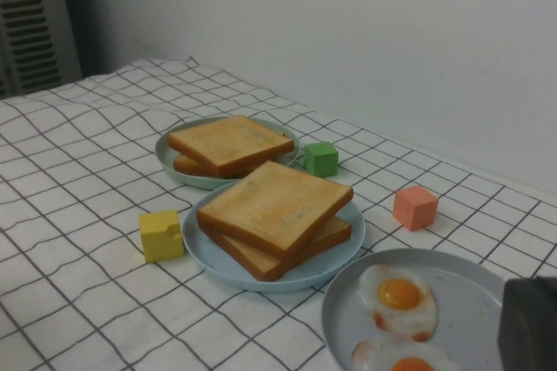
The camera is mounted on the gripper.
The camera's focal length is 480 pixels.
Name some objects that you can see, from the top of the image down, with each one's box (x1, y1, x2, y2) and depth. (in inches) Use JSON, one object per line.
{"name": "toasted bread slice", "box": [167, 115, 295, 178], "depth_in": 23.5}
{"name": "light green plate", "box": [155, 117, 300, 190], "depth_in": 24.7}
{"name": "green cube", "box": [304, 142, 338, 178], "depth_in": 23.9}
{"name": "toasted bread slice", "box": [173, 154, 259, 179], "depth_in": 23.4}
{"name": "toasted bread slice", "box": [196, 161, 353, 260], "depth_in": 18.8}
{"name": "light blue plate", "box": [182, 184, 365, 292], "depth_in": 18.7}
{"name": "pink cube", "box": [392, 185, 439, 231], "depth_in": 20.5}
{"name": "yellow cube", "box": [139, 210, 184, 262], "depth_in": 17.9}
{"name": "toasted bread slice", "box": [203, 217, 352, 282], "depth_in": 17.4}
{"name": "fried egg", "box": [358, 264, 438, 341], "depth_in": 17.0}

